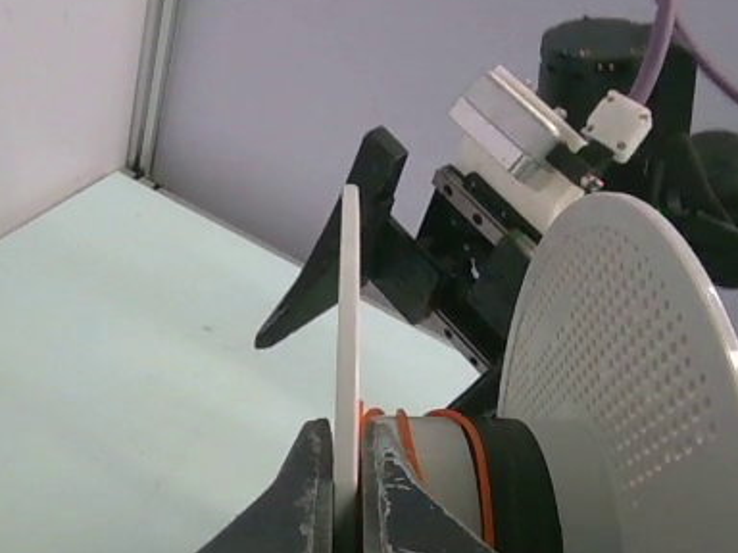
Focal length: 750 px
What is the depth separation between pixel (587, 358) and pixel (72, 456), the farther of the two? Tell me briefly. It's 44.3 centimetres deeper.
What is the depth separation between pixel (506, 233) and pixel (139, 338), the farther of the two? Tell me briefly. It's 41.7 centimetres deeper.
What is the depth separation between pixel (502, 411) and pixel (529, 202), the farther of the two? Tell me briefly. It's 8.5 centimetres deeper.
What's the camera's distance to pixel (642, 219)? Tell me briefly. Approximately 15.4 centimetres.
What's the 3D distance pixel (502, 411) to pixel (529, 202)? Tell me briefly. They're about 11.5 centimetres apart.
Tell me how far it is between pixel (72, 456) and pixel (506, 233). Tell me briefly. 45.6 centimetres
